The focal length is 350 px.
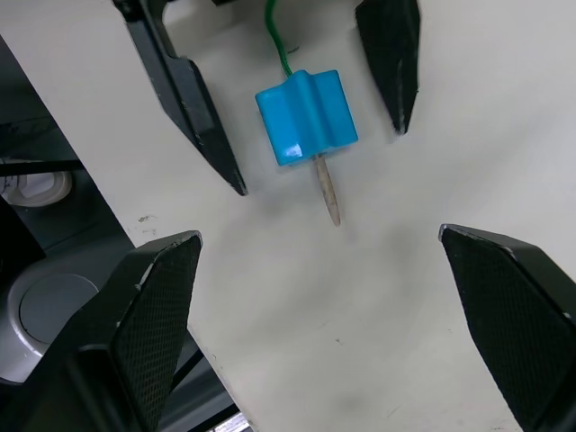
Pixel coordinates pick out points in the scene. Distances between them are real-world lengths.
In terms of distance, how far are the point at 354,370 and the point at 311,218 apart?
0.07m

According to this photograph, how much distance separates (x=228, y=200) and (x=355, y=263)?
6.1cm

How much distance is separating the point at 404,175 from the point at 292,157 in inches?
2.09

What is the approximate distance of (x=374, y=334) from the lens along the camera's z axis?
150 mm

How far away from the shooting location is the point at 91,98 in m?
0.15

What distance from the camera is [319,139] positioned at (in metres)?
0.13

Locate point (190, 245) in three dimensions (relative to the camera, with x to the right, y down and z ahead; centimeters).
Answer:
(-2.6, 0.9, 9.5)

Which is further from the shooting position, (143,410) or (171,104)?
(171,104)

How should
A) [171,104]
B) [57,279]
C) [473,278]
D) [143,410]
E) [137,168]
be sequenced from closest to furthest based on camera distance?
1. [143,410]
2. [473,278]
3. [171,104]
4. [137,168]
5. [57,279]

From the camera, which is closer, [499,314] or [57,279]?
[499,314]

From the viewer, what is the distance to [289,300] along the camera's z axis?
150mm

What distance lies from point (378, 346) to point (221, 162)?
100 mm

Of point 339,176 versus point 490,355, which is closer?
point 490,355

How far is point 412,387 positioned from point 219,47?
0.17m

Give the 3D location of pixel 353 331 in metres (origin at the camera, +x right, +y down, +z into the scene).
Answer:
(0.027, 0.051, 0.150)

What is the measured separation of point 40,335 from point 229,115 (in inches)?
9.06

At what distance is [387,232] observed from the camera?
5.94 inches

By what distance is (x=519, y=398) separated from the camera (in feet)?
0.23

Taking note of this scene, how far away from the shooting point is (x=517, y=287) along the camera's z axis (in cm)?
7.0

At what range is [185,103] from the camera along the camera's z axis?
0.380 feet

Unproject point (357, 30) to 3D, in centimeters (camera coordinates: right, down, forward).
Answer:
(3.0, -8.0, 15.4)

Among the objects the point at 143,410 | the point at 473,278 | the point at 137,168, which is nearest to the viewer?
the point at 143,410

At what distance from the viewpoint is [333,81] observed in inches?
5.26
